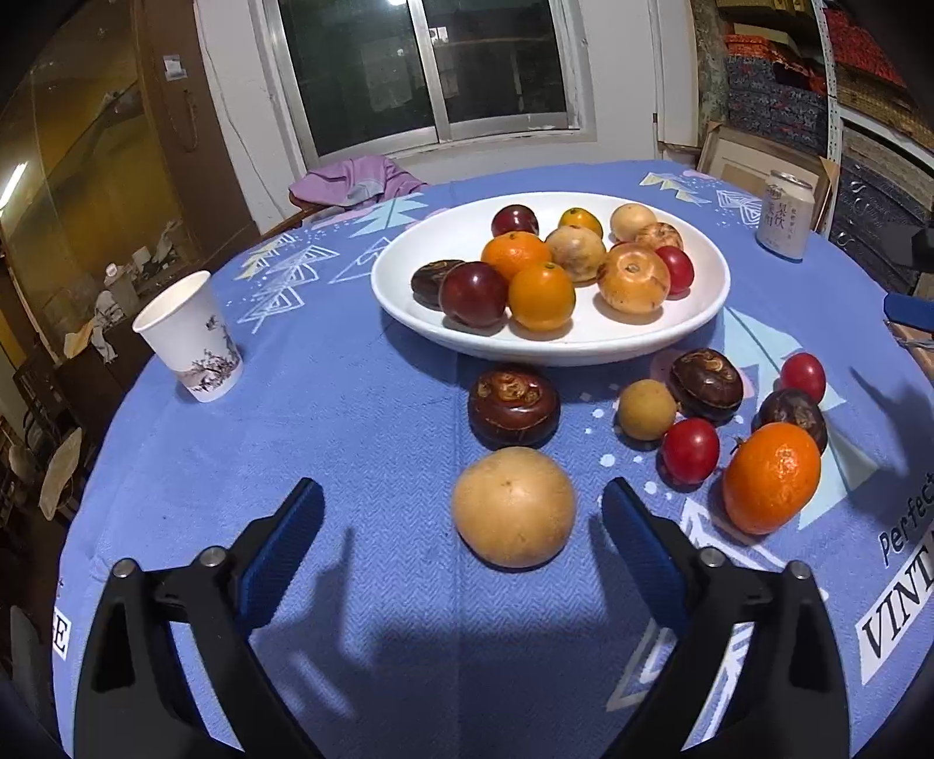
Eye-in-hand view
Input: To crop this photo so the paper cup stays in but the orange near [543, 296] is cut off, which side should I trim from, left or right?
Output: right
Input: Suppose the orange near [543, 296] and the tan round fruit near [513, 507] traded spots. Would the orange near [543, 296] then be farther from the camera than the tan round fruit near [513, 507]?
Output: no
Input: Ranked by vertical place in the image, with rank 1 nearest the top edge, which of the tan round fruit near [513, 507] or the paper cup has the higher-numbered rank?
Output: the tan round fruit
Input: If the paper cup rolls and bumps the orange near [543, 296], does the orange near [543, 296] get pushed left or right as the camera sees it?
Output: right
